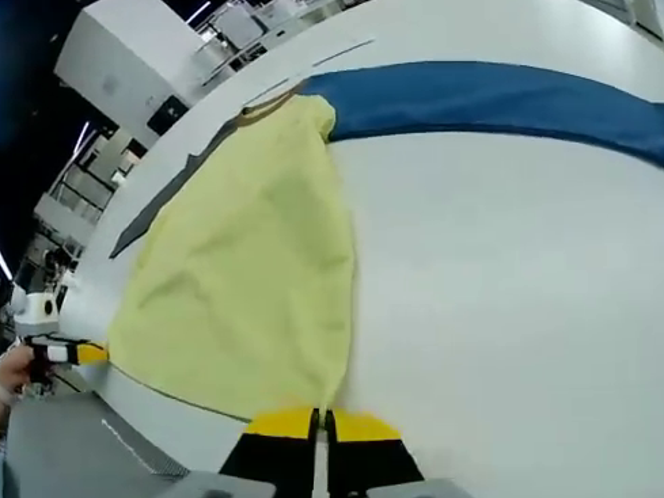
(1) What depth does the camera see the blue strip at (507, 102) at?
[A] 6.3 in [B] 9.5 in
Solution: [A] 6.3 in
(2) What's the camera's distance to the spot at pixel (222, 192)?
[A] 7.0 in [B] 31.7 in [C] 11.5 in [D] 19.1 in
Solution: [C] 11.5 in
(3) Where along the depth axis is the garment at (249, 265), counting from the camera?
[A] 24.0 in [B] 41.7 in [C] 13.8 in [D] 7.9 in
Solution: [D] 7.9 in
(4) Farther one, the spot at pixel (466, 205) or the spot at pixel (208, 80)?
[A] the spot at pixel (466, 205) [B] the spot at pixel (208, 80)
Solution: [B] the spot at pixel (208, 80)
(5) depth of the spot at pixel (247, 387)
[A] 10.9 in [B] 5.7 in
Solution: [B] 5.7 in
